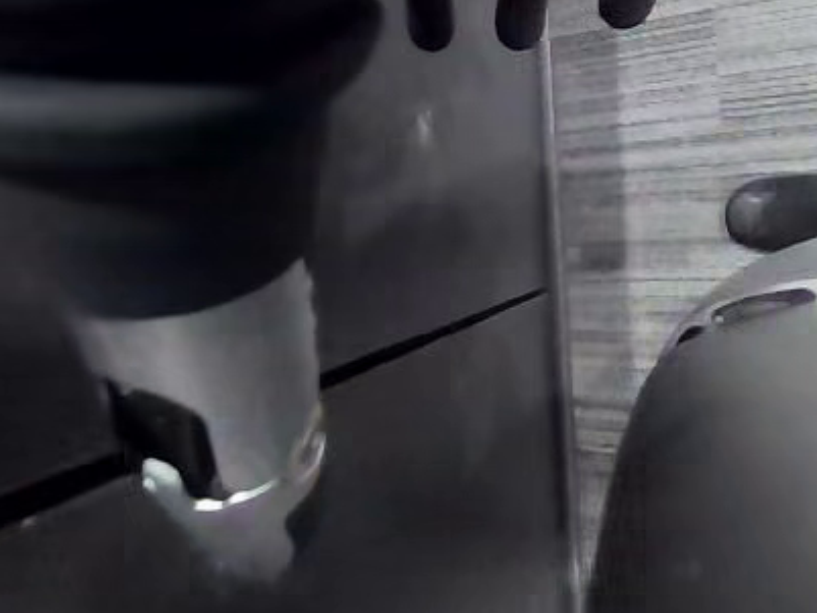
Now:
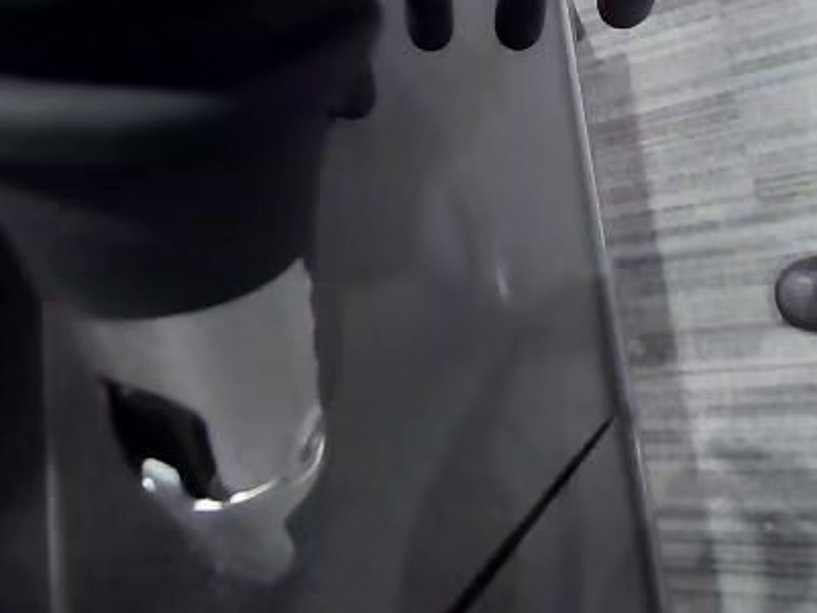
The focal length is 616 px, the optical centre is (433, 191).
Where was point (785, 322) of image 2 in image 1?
[731, 238]
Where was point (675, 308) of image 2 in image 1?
[630, 220]
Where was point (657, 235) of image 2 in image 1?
[621, 148]
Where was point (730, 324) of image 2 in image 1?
[679, 238]
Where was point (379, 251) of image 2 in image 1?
hidden
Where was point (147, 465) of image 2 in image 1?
on the gripper
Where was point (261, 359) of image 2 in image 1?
on the gripper
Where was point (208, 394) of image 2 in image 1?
on the gripper
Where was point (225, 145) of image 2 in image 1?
on the gripper
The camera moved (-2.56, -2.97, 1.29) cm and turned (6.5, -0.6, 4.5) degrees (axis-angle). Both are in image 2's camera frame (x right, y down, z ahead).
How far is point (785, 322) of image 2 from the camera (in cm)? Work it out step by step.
Match in image 1: (731, 238)
Lens distortion: small
With the camera's turn undone = (731, 238) rotated by (-6.5, 0.6, -4.5) degrees = (749, 285)
Disparity in y = 285 - 322 = -37 px
Pixels from centre = 285 - 191 = 94 px
Depth = (focal length * move down - pixels from centre * move ahead) / disparity = (616 * (-2.97) - 94 * 1.29) / (-37) = (-1829.52 - 121.26) / (-37) = -1950.78 / (-37) = 52.7 cm
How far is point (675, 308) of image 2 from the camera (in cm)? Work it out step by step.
Match in image 1: (630, 220)
Lens distortion: small
With the camera's turn undone = (630, 220) rotated by (-6.5, 0.6, -4.5) degrees = (644, 275)
Disparity in y = 275 - 308 = -33 px
Pixels from centre = 275 - 191 = 84 px
Depth = (focal length * move down - pixels from centre * move ahead) / disparity = (616 * (-2.97) - 84 * 1.29) / (-33) = (-1829.52 - 108.36) / (-33) = -1937.88 / (-33) = 58.7 cm
